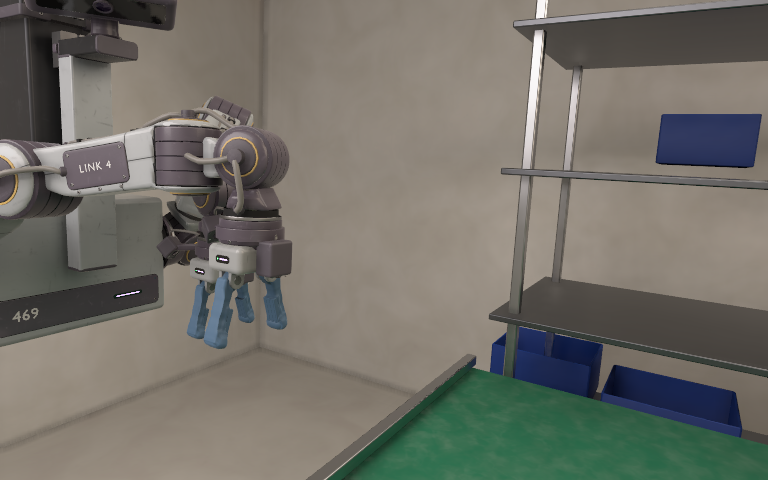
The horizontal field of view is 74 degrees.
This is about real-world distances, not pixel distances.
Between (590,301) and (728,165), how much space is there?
0.536 metres

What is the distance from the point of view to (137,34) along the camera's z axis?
8.641 ft

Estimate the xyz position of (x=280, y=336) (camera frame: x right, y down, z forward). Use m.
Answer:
(-0.722, 0.673, 3.579)

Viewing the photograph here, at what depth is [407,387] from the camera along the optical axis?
3080 mm

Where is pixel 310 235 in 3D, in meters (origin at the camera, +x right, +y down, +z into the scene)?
(-0.479, -0.029, 3.342)

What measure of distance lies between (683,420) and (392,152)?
2.012m

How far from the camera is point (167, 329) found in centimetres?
300.7

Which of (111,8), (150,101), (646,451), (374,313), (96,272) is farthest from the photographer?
(374,313)

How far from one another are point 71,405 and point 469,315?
209.5cm

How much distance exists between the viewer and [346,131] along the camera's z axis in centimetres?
310.9

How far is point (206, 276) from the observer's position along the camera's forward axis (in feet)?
2.169

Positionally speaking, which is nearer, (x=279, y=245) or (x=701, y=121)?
(x=279, y=245)

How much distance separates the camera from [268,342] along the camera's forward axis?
3647mm

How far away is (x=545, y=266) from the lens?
2.576 metres

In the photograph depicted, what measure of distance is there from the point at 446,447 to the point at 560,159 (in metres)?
1.803

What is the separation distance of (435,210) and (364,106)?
0.759 meters

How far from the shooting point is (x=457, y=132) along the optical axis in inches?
107.94

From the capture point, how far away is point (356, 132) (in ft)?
10.082

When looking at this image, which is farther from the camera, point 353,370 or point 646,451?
point 353,370

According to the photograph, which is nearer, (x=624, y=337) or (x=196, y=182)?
(x=196, y=182)

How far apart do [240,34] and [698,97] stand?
254.7cm

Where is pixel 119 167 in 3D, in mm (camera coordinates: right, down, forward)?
(-273, -75, 530)

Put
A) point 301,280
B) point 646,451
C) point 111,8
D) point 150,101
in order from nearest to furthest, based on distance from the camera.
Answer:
point 111,8
point 646,451
point 150,101
point 301,280
